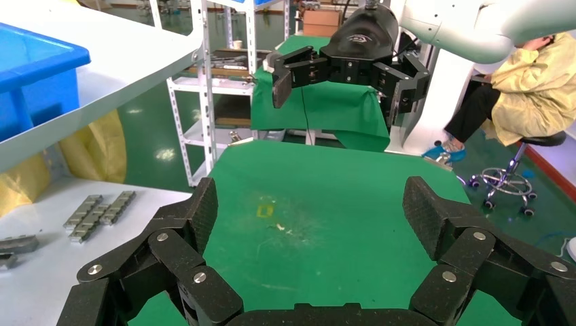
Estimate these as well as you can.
Query: How far back from the lens is point (536, 123)? Round it.
Result: 190 cm
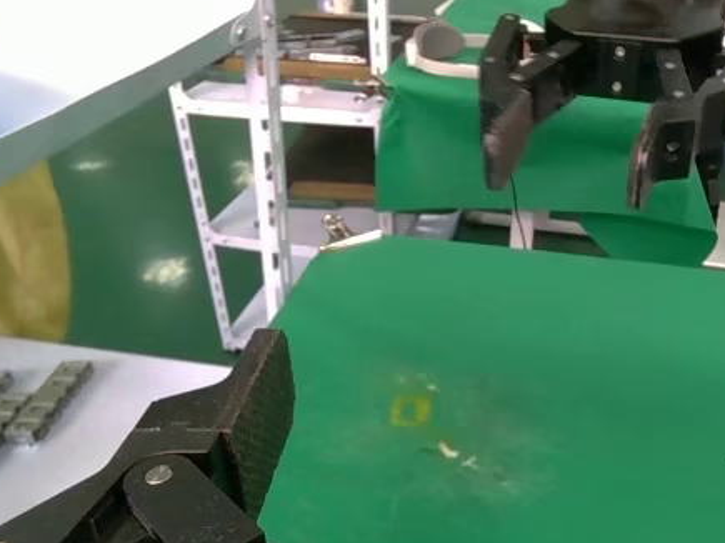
Query: How far back from the lens is point (560, 473)? Round it.
Result: 56 cm
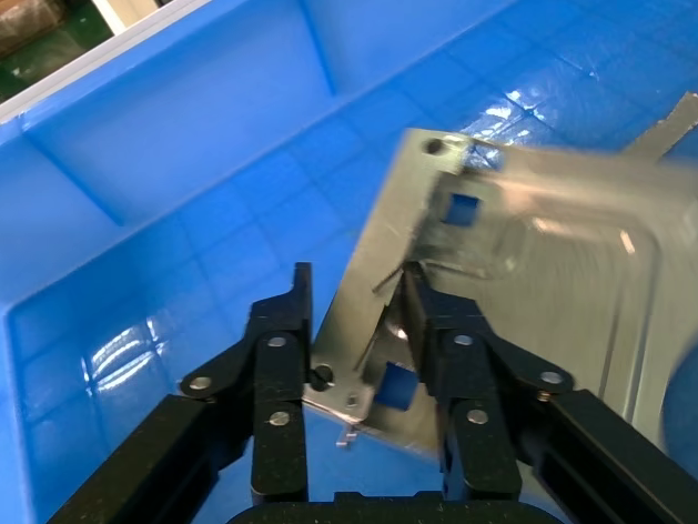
Query: How far back from the lens is point (265, 203)? Round it.
Result: 27 cm
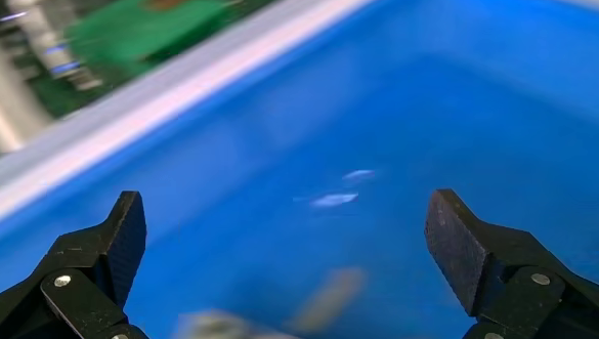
Query: How far back from the lens is point (455, 131)? Round it.
Result: 34 cm
